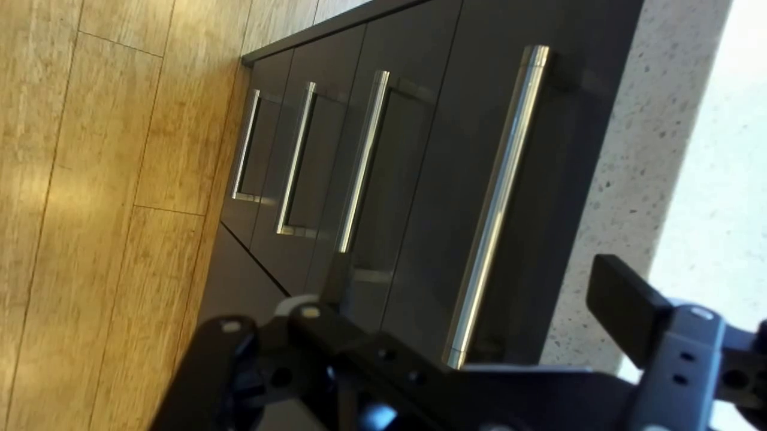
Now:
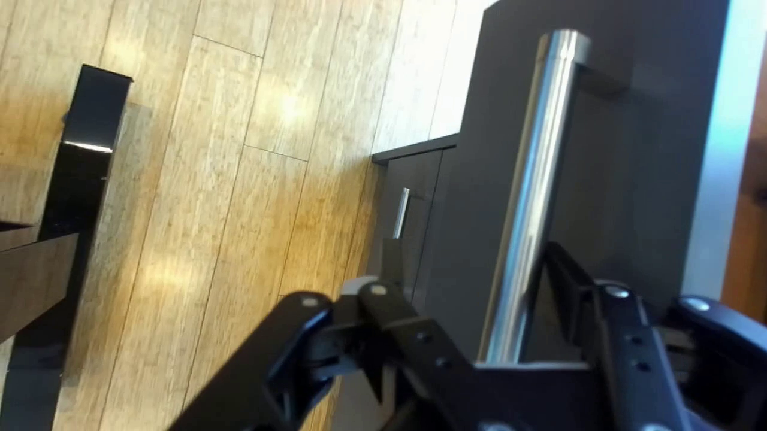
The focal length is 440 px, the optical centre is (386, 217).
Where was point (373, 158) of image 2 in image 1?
[242, 59]
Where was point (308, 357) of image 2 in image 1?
on the gripper
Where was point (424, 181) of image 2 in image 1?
[277, 84]
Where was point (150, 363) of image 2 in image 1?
out of view
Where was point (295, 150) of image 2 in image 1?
[145, 43]
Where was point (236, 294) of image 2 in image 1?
[82, 203]
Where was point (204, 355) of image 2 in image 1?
[46, 268]
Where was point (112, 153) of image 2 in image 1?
out of view
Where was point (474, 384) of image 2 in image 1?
on the gripper
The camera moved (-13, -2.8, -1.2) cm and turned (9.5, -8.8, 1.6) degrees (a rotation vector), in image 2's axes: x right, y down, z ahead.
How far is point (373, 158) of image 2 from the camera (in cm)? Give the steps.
Same point in image 1: (242, 59)
Lens distortion: small
With the camera's turn undone = (242, 59) rotated by (-9.5, 8.8, -1.6) degrees = (315, 144)
Parallax in x = 315 − 373 = -58 px
Pixels from centre = 315 − 386 = -71 px
Depth = (focal length × move right − pixels from centre × move ahead) / parallax = (440 × (-13) − (-71) × (-1.2)) / (-58) = (-5720 − 85.2) / (-58) = -5805.2 / (-58) = 100.1 cm
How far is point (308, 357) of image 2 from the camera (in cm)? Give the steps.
Same point in image 1: it moves with the camera, so can't triangulate
Depth ≈ 11.1 cm
